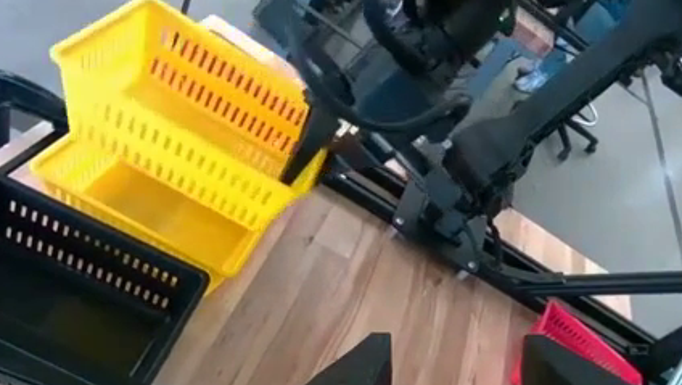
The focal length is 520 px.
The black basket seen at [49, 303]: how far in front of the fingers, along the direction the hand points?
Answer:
approx. 22.6 centimeters
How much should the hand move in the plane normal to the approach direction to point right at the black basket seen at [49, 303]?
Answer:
left 26.3 centimeters, down 8.7 centimeters
